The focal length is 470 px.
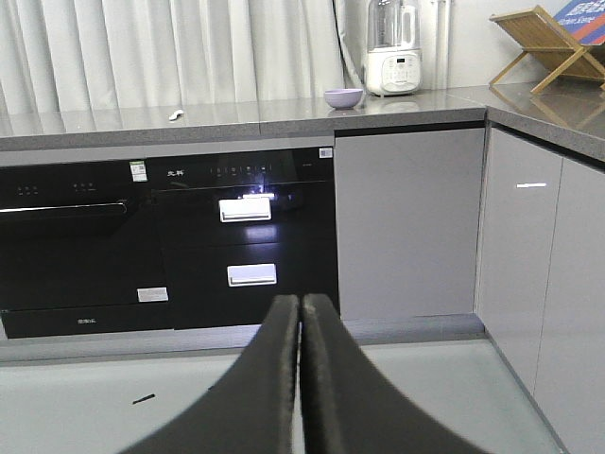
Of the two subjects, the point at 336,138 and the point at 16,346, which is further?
the point at 16,346

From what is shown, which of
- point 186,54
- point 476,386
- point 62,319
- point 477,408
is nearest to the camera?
point 477,408

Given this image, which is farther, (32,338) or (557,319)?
(32,338)

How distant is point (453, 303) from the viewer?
1631 millimetres

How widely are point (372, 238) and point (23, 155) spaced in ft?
3.661

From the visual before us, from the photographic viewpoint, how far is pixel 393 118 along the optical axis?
55.19 inches

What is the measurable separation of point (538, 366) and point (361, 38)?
1308mm

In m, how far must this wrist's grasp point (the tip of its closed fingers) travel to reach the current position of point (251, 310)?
1.548

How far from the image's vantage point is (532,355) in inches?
50.02

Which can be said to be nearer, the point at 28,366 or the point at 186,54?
the point at 28,366

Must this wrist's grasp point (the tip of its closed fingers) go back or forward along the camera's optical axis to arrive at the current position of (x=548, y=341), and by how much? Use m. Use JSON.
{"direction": "forward", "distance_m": 1.056}

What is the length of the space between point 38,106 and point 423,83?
162.3 centimetres

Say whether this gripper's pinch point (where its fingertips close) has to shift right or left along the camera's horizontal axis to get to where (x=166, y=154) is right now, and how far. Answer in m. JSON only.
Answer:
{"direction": "left", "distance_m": 0.419}

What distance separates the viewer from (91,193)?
1.505 metres

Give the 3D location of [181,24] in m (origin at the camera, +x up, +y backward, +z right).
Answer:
(0.750, -1.899, -0.481)

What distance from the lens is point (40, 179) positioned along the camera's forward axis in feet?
4.877

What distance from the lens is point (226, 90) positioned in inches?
76.11

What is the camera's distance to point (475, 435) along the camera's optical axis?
4.213ft

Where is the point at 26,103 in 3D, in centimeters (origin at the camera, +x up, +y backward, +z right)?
(47.3, -207.9, -120.0)

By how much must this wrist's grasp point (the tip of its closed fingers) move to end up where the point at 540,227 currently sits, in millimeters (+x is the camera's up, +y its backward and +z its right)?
(-7, -1039, 577)

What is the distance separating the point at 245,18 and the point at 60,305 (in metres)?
1.229

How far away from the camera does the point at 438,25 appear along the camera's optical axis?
5.914 ft

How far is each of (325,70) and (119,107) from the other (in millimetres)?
893

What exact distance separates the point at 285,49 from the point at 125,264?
100.5 centimetres

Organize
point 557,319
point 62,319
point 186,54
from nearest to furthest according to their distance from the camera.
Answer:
point 557,319
point 62,319
point 186,54

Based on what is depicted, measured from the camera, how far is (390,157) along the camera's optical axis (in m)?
1.437

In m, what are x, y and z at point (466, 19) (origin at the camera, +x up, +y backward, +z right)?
(0.733, -1.814, 0.622)
